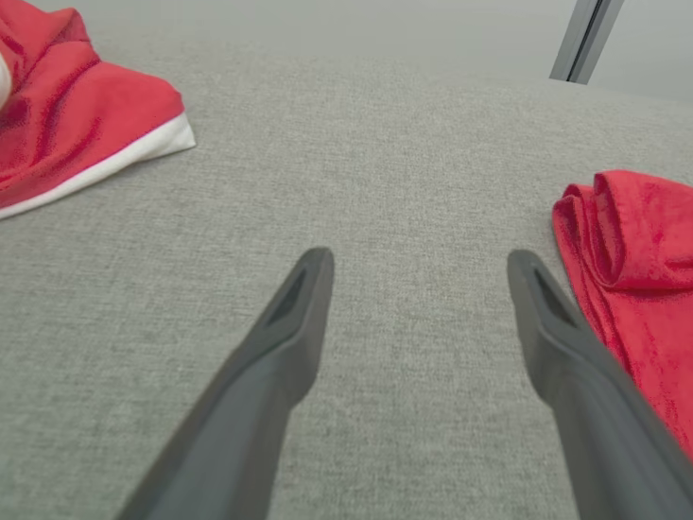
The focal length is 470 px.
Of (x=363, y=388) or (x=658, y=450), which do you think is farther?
(x=363, y=388)

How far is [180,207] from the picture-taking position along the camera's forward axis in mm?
210

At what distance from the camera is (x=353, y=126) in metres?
0.269

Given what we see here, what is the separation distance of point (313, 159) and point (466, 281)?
0.342ft

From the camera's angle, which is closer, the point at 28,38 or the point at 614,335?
the point at 614,335

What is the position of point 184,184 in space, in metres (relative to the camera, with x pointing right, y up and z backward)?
(-0.071, 0.034, -0.221)

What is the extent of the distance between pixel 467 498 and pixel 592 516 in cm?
8.2

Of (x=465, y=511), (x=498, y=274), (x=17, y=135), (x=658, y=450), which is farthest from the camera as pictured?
(x=17, y=135)

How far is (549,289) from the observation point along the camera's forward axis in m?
0.086

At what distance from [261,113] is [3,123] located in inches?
4.48

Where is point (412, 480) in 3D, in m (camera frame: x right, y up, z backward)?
(0.020, -0.065, -0.138)

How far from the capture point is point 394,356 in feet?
0.537

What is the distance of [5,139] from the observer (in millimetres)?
212

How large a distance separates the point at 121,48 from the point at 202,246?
21.3cm

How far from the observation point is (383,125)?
27.1 cm

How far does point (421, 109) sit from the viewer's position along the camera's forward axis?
289 mm

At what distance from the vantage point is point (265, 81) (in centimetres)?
30.5

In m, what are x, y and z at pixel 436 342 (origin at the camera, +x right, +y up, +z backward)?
(0.033, -0.030, -0.167)

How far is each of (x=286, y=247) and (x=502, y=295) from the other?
0.294 feet

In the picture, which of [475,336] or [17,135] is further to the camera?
[17,135]

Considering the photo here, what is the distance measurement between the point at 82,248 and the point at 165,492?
0.153 m

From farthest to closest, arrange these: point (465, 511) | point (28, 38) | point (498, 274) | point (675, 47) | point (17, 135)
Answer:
point (675, 47)
point (28, 38)
point (17, 135)
point (498, 274)
point (465, 511)

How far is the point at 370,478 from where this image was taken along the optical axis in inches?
5.46
